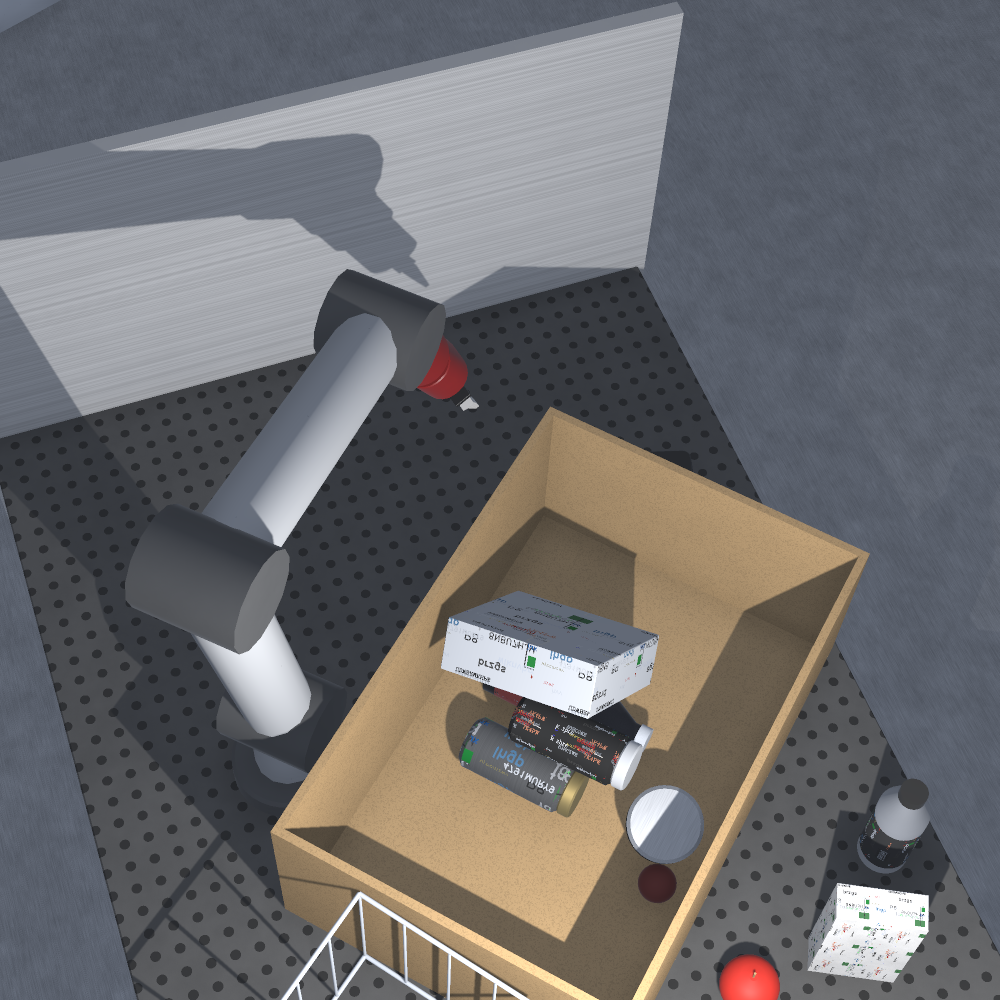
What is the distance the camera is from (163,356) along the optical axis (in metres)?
2.290

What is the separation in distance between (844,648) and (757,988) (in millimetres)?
1215

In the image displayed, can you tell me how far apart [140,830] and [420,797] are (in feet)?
1.037

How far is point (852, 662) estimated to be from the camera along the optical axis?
9.933ft

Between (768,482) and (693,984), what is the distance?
1405mm

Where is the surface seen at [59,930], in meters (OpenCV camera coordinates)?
(-0.667, 0.652, 2.736)

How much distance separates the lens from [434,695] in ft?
6.982

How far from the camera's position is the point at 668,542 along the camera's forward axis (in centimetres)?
217.0

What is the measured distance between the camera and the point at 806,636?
2177mm

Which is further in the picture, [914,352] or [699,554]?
[914,352]

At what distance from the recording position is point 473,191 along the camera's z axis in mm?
2243

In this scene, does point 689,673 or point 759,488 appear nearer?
point 689,673

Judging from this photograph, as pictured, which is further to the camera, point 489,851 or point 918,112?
point 918,112

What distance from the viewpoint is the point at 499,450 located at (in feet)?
7.620

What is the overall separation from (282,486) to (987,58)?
2661 millimetres

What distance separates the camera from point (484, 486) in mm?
2292

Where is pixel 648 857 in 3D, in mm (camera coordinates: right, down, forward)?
(162, 390, 1972)
